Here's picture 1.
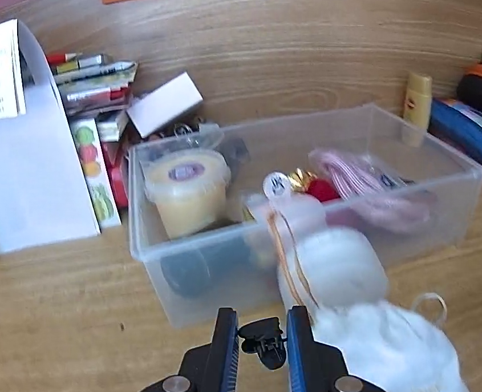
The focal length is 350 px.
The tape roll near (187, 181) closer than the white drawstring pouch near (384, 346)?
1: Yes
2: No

2

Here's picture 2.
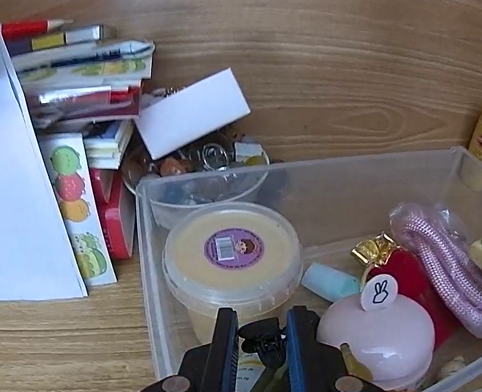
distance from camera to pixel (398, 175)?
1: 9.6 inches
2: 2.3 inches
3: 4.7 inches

1

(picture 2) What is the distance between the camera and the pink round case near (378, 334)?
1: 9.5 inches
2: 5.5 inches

2

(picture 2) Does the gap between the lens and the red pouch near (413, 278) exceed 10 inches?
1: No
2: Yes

1

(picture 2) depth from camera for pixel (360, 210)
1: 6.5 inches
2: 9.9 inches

2

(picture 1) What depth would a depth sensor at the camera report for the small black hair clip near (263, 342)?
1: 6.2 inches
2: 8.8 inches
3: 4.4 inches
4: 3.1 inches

3

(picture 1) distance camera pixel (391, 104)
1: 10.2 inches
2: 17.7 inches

2

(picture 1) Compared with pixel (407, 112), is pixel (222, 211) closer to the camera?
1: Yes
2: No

1

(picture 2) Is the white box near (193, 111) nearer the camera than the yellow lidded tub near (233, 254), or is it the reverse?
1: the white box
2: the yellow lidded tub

2

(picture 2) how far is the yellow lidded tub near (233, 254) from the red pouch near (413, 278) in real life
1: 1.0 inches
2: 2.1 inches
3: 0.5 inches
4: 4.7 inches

4

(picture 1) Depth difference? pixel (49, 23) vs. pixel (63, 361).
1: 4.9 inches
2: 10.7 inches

1

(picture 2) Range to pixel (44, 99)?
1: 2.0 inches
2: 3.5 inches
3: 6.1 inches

3

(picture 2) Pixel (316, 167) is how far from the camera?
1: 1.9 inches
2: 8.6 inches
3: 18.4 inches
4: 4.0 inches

2

